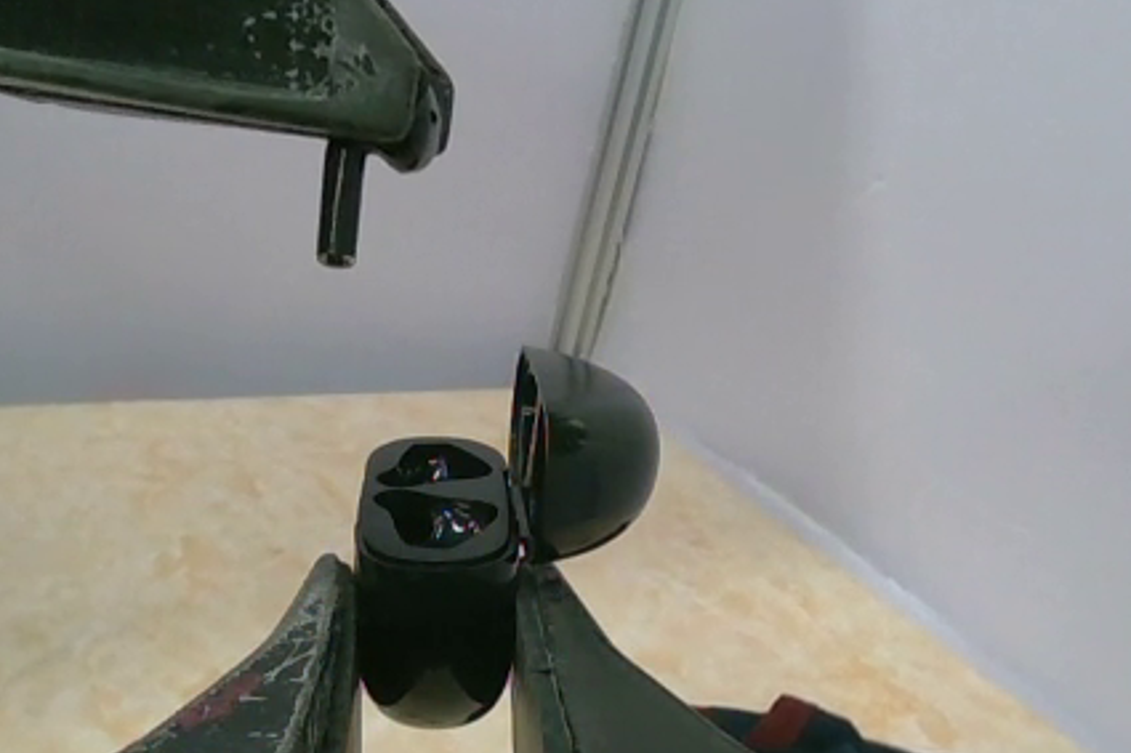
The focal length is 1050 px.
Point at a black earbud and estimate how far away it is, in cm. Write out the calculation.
Location: (339, 203)
Edge pixels: (334, 267), (346, 146)
Size in the image = sqrt((346 - 334)^2 + (267 - 146)^2) = 122 px
Physical size: about 1.8 cm
Distance = focal length * physical size / size in the image = 1050 * 1.8 / 122 = 15.5 cm
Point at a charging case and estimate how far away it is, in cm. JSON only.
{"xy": [437, 528], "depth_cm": 13.3}
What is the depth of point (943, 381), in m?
0.692
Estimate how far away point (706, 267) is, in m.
0.877
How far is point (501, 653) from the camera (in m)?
0.128
